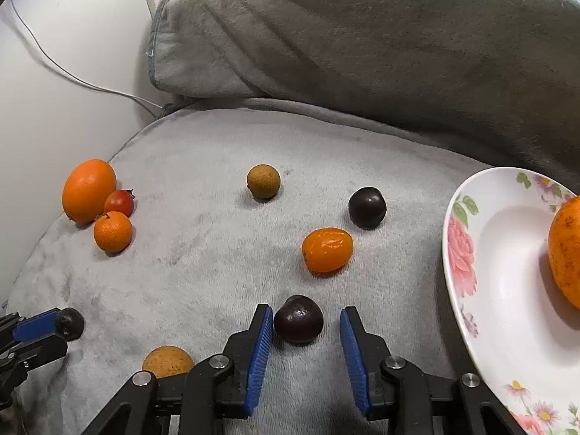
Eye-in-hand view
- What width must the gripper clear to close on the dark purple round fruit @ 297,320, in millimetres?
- 23 mm
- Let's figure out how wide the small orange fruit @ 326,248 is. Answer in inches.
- 1.1 in
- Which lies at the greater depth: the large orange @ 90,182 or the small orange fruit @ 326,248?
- the large orange
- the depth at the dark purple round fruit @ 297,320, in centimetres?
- 11.4 cm
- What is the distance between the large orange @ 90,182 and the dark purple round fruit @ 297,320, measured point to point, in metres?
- 0.253 m
